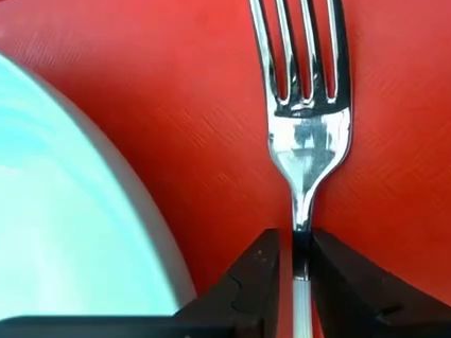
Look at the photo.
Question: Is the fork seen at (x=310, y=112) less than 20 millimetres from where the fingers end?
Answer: no

